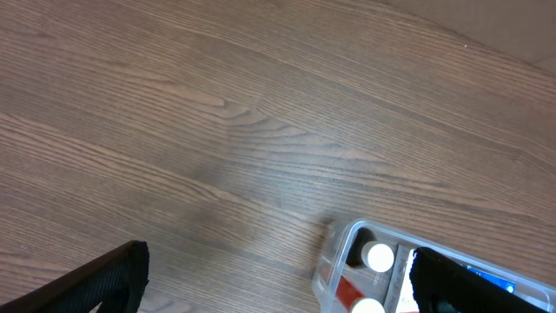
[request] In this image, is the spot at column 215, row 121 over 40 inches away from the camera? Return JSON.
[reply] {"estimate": false}
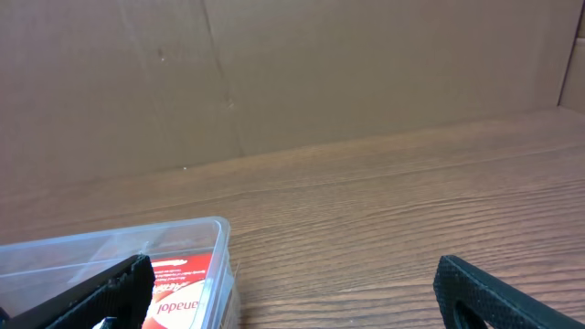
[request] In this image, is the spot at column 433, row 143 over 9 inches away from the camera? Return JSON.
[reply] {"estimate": true}
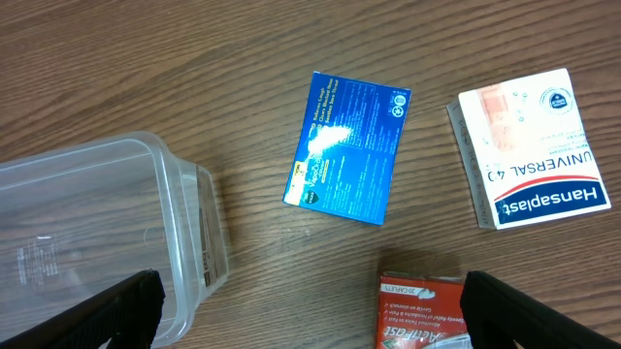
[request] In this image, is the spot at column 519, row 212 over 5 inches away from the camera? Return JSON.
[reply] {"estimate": true}
